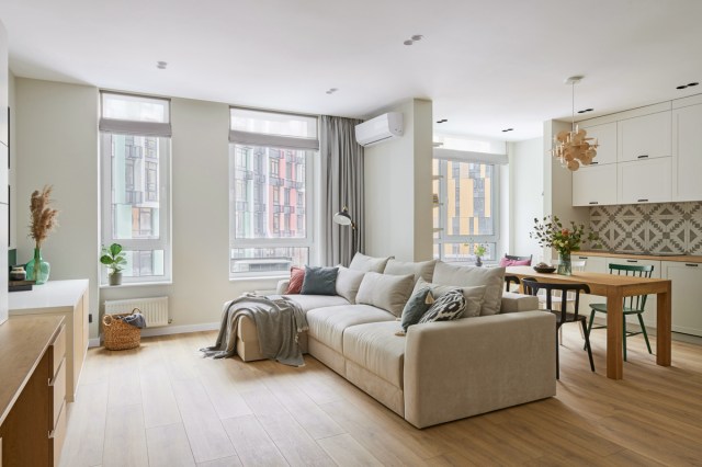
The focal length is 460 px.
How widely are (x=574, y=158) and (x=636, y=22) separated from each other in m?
1.31

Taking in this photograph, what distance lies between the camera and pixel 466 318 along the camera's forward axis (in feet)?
10.2

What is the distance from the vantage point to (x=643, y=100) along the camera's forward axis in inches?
205

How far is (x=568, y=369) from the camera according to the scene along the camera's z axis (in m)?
3.91

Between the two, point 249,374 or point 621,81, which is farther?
point 621,81

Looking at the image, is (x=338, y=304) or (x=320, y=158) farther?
(x=320, y=158)

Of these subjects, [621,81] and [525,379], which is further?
[621,81]

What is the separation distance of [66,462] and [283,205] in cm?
390

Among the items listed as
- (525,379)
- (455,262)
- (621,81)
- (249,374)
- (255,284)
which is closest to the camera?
(525,379)

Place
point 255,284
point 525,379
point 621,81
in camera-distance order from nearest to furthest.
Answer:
point 525,379, point 621,81, point 255,284

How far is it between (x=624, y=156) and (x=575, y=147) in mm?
1939

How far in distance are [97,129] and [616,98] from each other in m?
5.58

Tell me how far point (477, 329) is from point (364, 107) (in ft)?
11.3

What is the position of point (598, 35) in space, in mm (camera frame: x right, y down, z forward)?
(1855, -1485, 3482)

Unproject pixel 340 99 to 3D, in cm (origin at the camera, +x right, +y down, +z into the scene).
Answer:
(-12, -152, 524)

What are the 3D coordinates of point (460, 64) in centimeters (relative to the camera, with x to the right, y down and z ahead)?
(97, -150, 411)

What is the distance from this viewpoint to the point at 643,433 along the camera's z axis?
2711 mm

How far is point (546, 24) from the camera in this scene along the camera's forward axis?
10.8 ft

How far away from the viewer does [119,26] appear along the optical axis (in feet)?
11.0

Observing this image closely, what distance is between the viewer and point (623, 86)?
4695 mm

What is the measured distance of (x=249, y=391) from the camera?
11.3ft

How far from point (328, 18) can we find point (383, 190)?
2.79 m

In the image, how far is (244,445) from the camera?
259 cm
